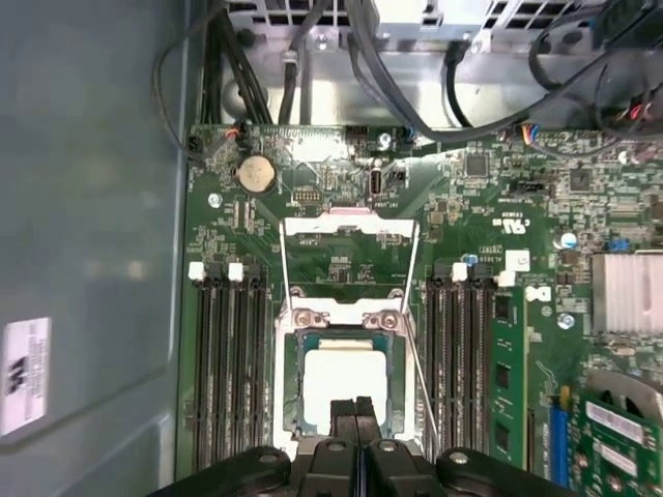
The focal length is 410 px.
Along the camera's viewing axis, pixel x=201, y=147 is 22.8 cm out.
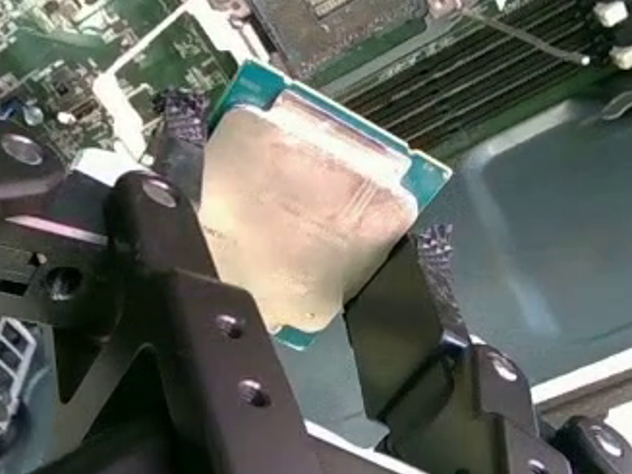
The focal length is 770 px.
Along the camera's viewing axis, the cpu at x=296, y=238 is 14.8 cm out.
